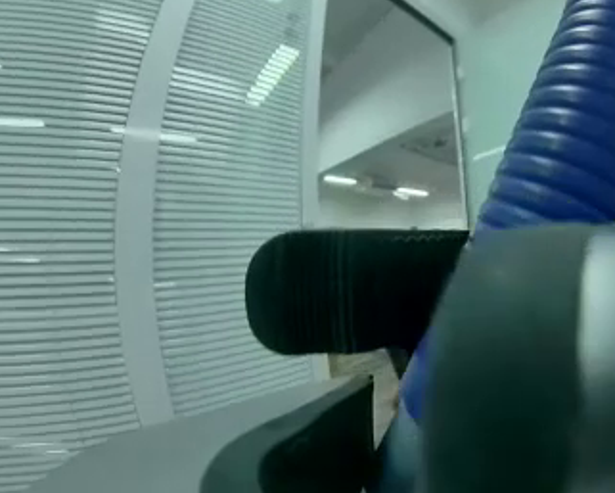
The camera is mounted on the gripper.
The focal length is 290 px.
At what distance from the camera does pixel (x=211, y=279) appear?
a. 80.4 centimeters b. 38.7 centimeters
a
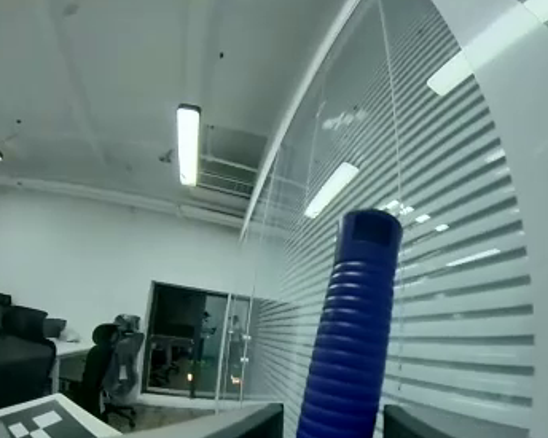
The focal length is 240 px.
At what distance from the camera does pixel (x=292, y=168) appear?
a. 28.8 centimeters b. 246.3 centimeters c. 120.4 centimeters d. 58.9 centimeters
c
